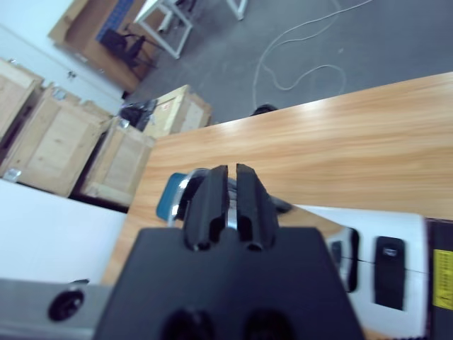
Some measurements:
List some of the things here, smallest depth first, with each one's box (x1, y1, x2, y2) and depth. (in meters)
white table: [0, 178, 126, 284], 0.707 m
wooden crate: [0, 60, 43, 163], 0.833 m
wooden crate: [0, 86, 111, 196], 0.891 m
wooden crate: [77, 118, 154, 207], 1.035 m
wooden crate: [144, 85, 212, 138], 1.570 m
black office chair: [100, 29, 163, 80], 3.381 m

